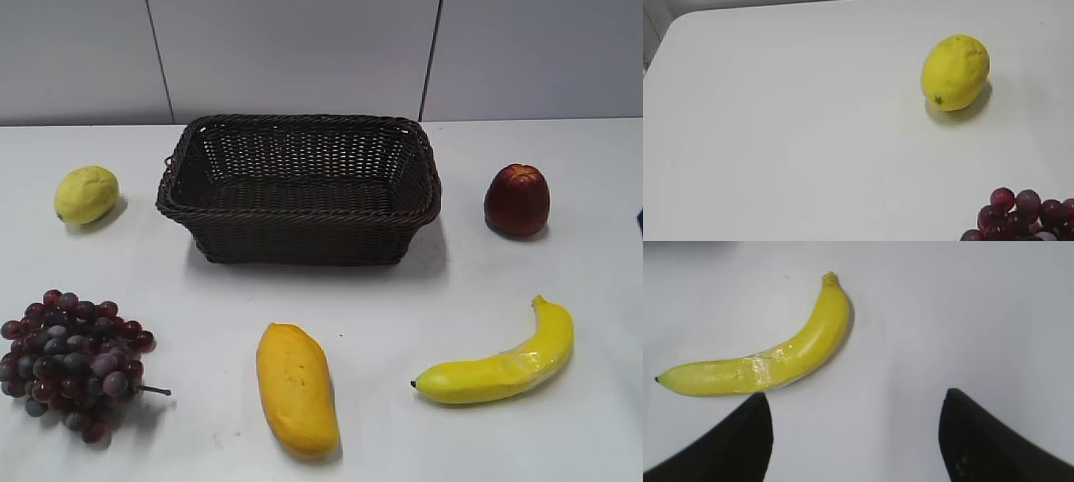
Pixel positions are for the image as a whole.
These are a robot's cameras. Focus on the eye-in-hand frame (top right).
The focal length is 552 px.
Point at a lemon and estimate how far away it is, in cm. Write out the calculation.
Position in the image: (955, 73)
Opposite edges: (956, 35), (956, 111)
Apparent span = 111 - 35 = 76 px
Actual span: about 6.9 cm
Distance from the camera = focal length * actual span / apparent span = 552 * 6.9 / 76 = 50.1 cm
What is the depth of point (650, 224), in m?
0.45
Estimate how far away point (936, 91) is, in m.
0.49
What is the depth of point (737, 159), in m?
0.50
